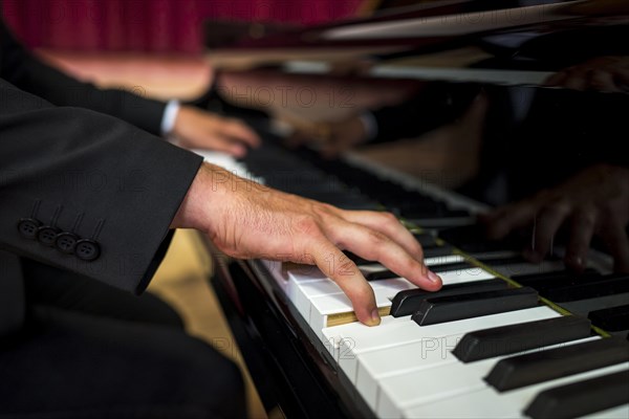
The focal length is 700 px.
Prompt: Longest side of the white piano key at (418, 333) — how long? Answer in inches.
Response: 5.3 inches

